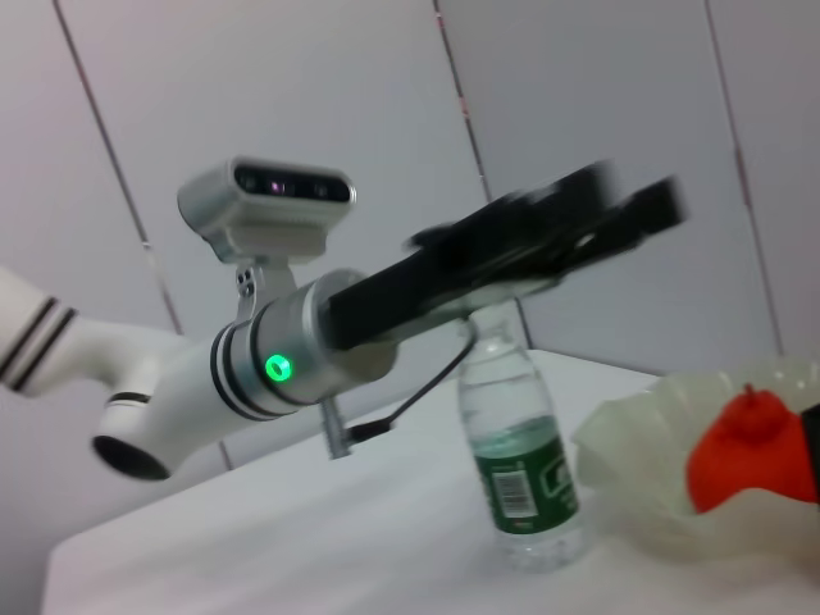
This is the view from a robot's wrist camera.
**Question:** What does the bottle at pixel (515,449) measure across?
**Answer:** Approx. 58mm.

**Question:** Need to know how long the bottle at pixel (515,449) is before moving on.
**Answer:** Approx. 161mm.

